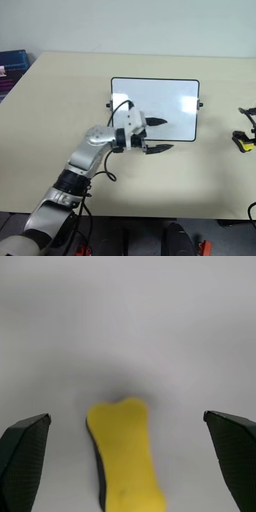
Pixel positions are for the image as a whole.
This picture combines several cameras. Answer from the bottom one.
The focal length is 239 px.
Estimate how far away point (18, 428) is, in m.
0.077
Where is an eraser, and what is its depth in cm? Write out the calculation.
Position in the image: (123, 458)
Opposite edges: (97, 467), (151, 457)
Size in the image = sqrt((151 - 97)**2 + (467 - 457)**2) = 55 px
Physical size ~ 3.4 cm
Depth = focal length * physical size / size in the image = 239 * 3.4 / 55 = 14.8 cm
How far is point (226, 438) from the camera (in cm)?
8.8
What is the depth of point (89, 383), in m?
0.155
